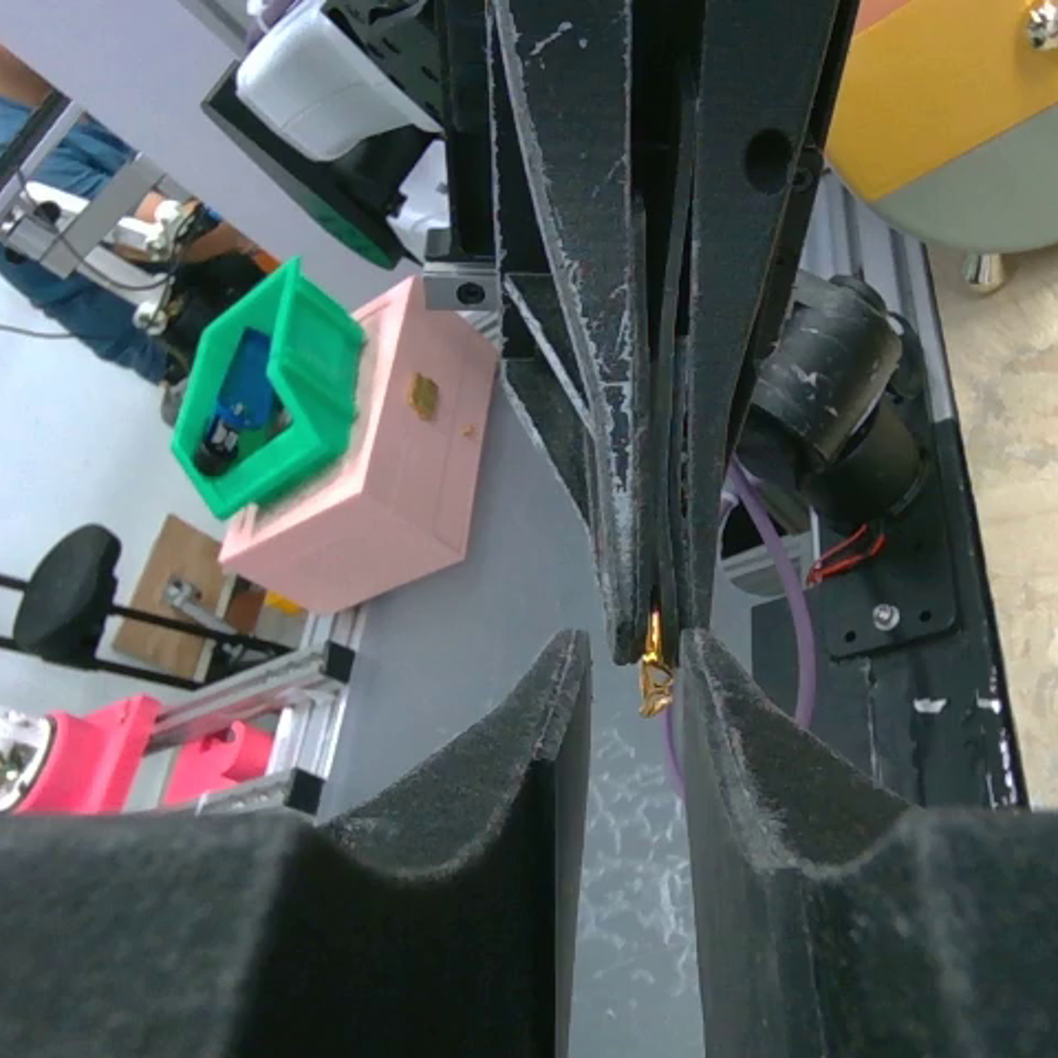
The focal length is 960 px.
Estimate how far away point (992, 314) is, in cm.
54.6
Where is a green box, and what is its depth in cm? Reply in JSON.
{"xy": [318, 340], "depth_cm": 73.7}
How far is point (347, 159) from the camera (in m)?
0.45
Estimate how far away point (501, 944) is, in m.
0.06
